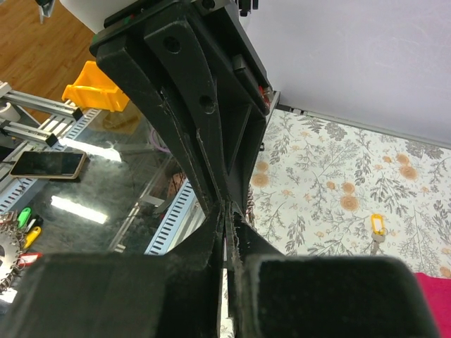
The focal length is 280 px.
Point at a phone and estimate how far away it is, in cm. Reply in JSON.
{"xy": [33, 165], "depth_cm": 66.3}
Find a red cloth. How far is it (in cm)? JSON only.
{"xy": [435, 288], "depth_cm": 48.5}
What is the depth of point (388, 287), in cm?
3.2
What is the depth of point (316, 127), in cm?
74.1
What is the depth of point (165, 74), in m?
0.143
